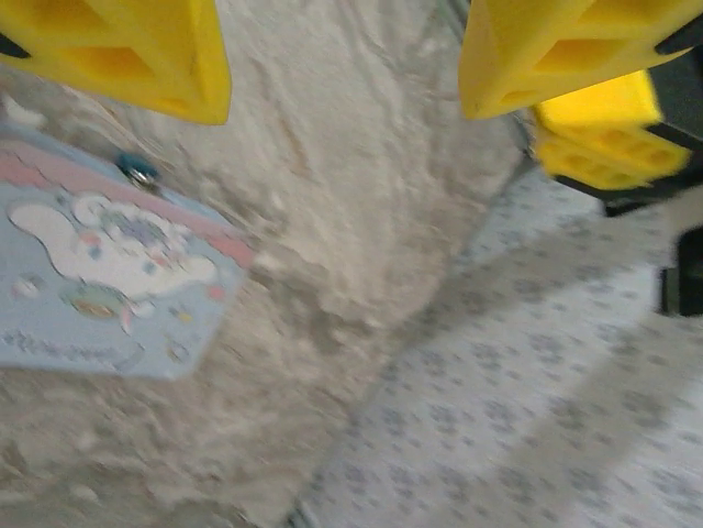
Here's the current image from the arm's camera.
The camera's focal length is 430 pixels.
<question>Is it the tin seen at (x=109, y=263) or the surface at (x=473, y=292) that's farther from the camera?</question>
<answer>the surface at (x=473, y=292)</answer>
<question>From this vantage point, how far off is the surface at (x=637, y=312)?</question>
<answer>I'd estimate 21.5 inches.</answer>
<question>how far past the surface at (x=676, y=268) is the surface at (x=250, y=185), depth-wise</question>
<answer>About 7.8 inches further away.</answer>
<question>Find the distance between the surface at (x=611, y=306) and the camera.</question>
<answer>About 22.3 inches from the camera.</answer>
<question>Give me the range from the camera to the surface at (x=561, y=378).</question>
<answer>About 22.6 inches from the camera.</answer>
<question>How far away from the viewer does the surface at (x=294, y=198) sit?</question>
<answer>Close to 16.7 inches.</answer>
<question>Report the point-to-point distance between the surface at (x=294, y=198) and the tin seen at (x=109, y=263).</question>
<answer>I get 7.7 inches.</answer>
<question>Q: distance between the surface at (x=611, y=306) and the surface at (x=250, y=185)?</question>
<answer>The distance is about 19.3 inches.</answer>
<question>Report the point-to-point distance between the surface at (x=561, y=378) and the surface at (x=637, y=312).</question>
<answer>It's about 5.0 inches.</answer>
